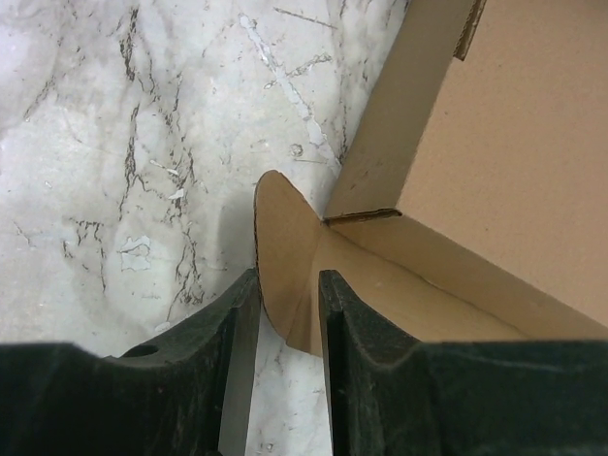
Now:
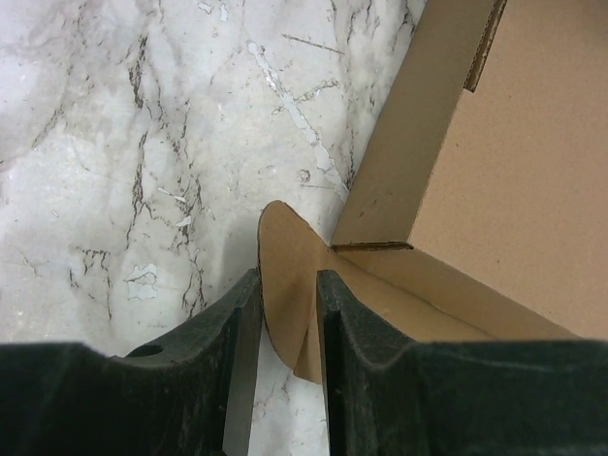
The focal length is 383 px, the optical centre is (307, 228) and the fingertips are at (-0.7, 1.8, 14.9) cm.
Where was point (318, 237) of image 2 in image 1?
[312, 210]
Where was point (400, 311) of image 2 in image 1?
[392, 286]
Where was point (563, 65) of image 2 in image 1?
[556, 35]
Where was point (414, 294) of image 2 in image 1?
[406, 267]
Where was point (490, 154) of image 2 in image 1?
[479, 123]
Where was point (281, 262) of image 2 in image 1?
[276, 232]
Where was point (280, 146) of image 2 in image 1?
[273, 121]
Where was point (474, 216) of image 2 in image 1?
[463, 184]
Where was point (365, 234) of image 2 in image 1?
[356, 205]
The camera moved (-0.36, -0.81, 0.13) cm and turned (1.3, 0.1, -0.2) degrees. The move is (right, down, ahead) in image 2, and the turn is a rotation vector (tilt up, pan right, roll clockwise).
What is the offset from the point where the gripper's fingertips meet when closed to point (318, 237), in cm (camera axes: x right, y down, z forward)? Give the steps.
In image 1: (312, 210)
Lens distortion: small
With the camera's turn undone = (312, 210) rotated by (-1.3, -0.1, 0.2) degrees = (311, 219)
Disparity in y = 219 - 237 = -18 px
Pixels from centre = 219 - 228 = -9 px
Depth = (focal length * move down - pixels from centre * move ahead) / disparity = (383 * (-0.81) - (-9) * 0.13) / (-18) = (-310.23 - (-1.17)) / (-18) = -309.06 / (-18) = 17.2 cm
Right of the camera = (x - centre x) * depth / focal length = (318 - 307) * 17.2 / 383 = 0.5 cm
Down from the camera = (y - centre y) * depth / focal length = (237 - 228) * 17.2 / 383 = 0.4 cm
Offset = (right, down, depth) - fingertips = (0.5, 0.4, 17.2) - (-0.7, 1.8, 14.9) = (1.2, -1.4, 2.3) cm
Between the fingers? no
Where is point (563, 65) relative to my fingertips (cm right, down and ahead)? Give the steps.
In image 1: (556, 35)
Lens distortion: small
With the camera's turn undone = (556, 35) rotated by (-1.3, -0.1, 0.2) degrees = (553, 47)
Disparity in y = 47 - 65 = -18 px
Pixels from centre = 47 - 228 = -181 px
Depth = (focal length * move down - pixels from centre * move ahead) / disparity = (383 * (-0.81) - (-181) * 0.13) / (-18) = (-310.23 - (-23.53)) / (-18) = -286.7 / (-18) = 15.9 cm
Right of the camera: about 10.8 cm
Down from the camera: about -6.9 cm
Offset = (right, down, depth) - fingertips = (10.8, -6.9, 15.9) - (-0.7, 1.8, 14.9) = (11.5, -8.7, 1.0) cm
Between the fingers? no
